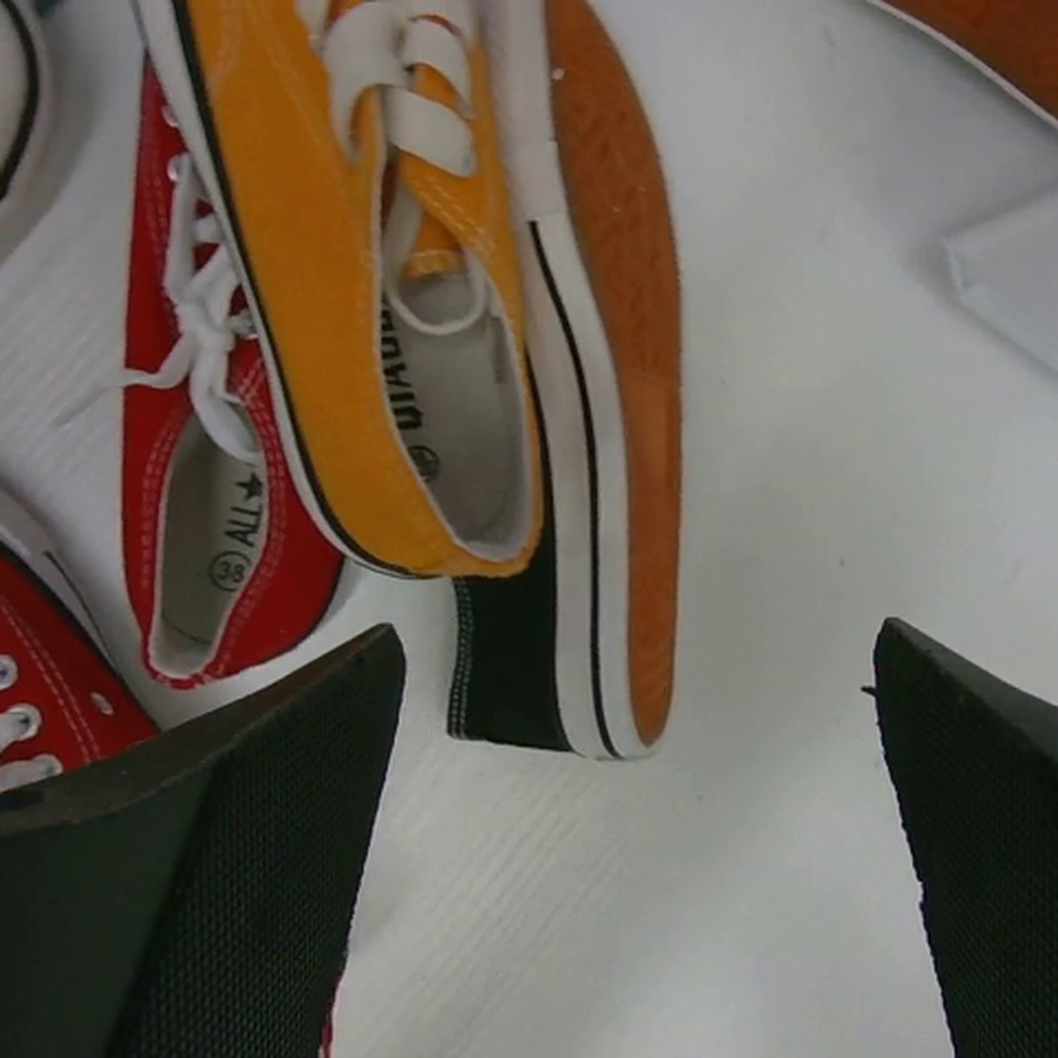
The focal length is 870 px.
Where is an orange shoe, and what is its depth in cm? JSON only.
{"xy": [336, 120], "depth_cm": 19.7}
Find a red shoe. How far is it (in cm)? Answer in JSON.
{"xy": [247, 571], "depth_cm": 24.2}
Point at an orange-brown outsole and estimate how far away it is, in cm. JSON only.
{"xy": [611, 166], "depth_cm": 26.6}
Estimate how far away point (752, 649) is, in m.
0.349
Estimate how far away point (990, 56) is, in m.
0.341
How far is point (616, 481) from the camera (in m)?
0.262
